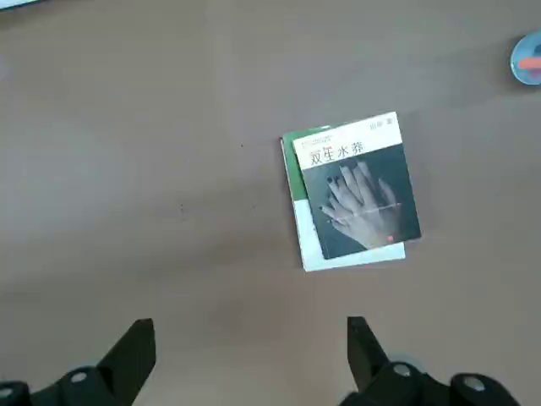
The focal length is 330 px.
Where in the image do you see the thicker green-and-white book, and how far from the camera (in cm)?
(298, 204), 56 cm
